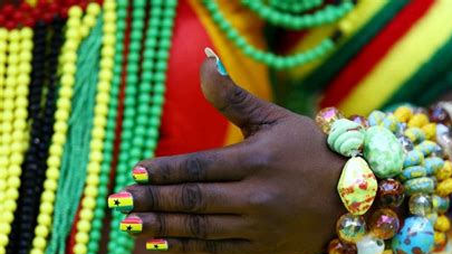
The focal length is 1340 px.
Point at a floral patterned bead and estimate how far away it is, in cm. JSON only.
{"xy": [384, 223], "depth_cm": 101.8}
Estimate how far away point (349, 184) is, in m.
0.99
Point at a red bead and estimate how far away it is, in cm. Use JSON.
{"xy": [342, 252], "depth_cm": 101.6}
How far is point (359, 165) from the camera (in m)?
0.99
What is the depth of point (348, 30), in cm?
122.5
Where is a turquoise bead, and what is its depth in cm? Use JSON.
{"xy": [383, 152], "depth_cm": 100.5}
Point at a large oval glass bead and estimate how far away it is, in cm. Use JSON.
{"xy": [357, 186], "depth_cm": 98.8}
